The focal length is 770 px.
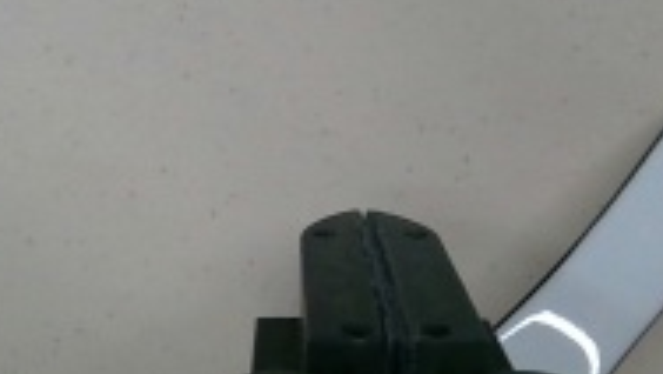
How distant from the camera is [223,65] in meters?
0.13

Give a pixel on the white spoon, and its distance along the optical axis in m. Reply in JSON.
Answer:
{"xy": [650, 245], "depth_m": 0.118}

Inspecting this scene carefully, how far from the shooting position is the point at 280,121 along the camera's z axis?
0.408 feet

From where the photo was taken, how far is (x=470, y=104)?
12.6cm

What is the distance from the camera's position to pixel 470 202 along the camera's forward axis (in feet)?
0.40

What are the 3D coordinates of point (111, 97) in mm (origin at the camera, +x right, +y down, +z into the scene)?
(-36, -15, 125)

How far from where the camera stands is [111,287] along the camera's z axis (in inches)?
4.56

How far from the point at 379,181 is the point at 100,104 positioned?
0.155 ft

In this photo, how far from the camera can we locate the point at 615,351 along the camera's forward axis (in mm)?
114

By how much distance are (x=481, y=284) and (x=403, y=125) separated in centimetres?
2.8

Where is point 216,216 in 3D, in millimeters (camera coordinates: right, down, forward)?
(-18, 5, 120)

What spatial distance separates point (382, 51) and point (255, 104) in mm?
23

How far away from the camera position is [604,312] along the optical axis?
0.379 feet

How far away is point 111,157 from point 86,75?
15mm

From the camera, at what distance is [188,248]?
118 millimetres
